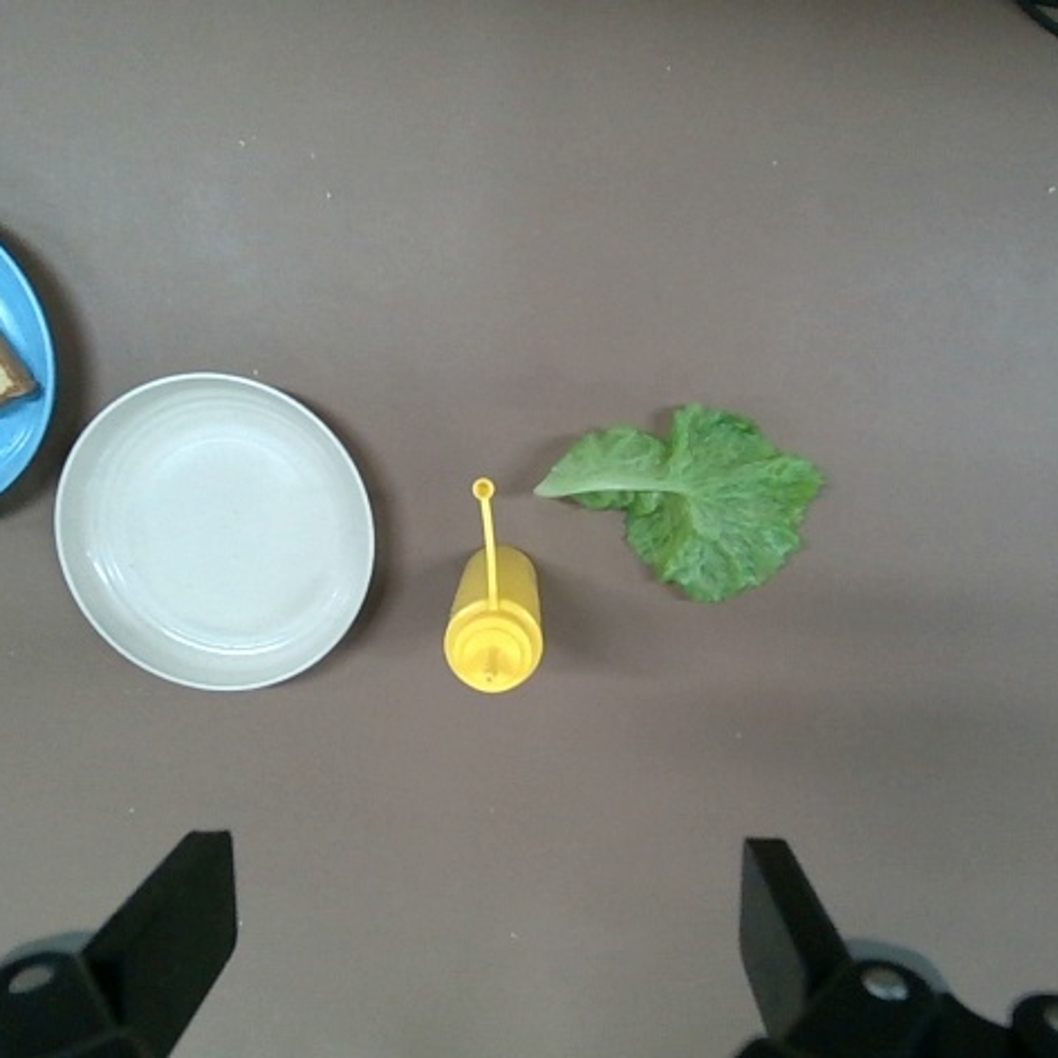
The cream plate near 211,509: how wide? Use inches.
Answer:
7.7 in.
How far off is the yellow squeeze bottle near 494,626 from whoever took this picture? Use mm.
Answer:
412 mm.
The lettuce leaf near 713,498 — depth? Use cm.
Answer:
53.0 cm.
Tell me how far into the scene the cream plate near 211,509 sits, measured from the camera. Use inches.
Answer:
21.5 in.
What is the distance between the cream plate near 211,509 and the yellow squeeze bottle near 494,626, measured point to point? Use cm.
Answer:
23.9 cm.
